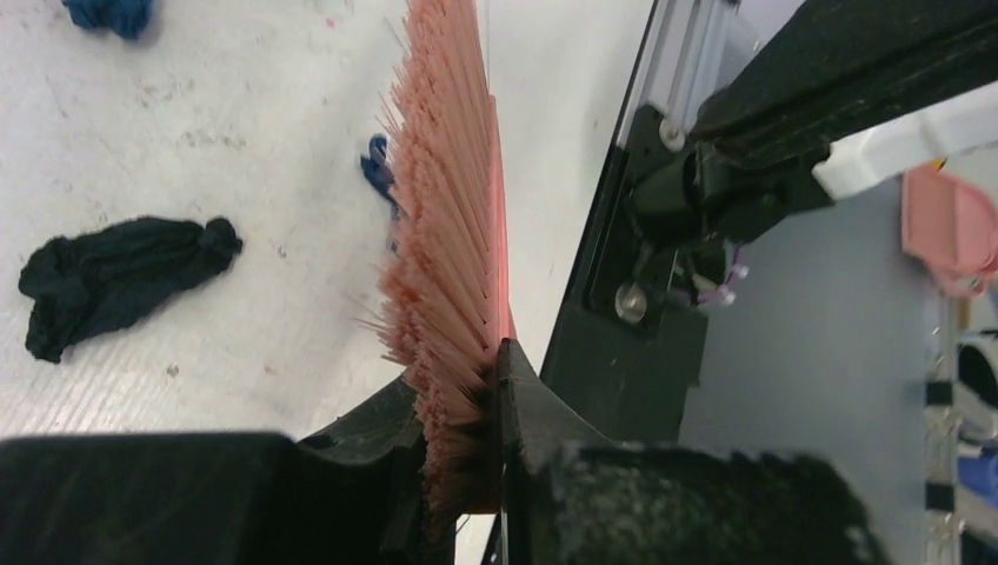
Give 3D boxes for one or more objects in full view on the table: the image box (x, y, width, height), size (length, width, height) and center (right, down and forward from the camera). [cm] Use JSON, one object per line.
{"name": "black cloth", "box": [19, 217, 223, 147], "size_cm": [8.8, 4.6, 2.8], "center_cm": [-16.6, -0.7, 22.7]}

